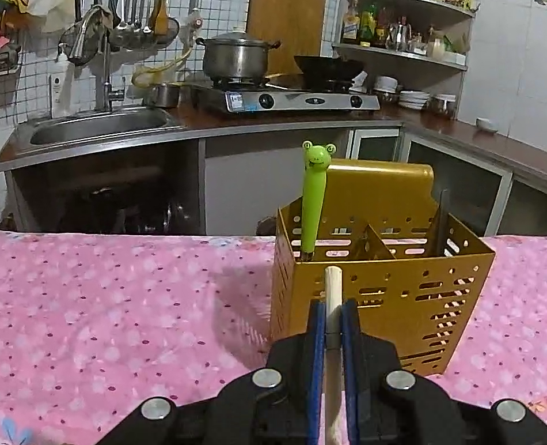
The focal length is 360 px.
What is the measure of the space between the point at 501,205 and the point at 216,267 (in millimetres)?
1149

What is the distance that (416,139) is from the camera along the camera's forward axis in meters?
1.389

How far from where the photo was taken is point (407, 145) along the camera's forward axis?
1436 mm

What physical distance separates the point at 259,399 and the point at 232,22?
5.445 feet

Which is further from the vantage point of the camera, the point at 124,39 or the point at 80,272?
the point at 124,39

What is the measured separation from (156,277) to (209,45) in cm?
104.8

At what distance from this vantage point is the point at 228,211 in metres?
1.221

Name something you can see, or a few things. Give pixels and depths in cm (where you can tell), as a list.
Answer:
- yellow holder (381, 300): 22.1 cm
- chopstick (332, 410)

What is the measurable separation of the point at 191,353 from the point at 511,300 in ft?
1.244

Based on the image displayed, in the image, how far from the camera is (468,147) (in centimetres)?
118.8

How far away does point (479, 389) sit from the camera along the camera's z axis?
0.253m

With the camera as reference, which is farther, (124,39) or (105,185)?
(124,39)

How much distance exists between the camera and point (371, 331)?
0.235 m

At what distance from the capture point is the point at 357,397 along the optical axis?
70 millimetres

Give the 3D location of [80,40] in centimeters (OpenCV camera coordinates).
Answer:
(-62.9, -55.3, 88.9)

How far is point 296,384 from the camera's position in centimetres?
7.9

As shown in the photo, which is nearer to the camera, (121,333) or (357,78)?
(121,333)

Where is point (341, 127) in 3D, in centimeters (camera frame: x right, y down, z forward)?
(25.4, -36.3, 130.8)
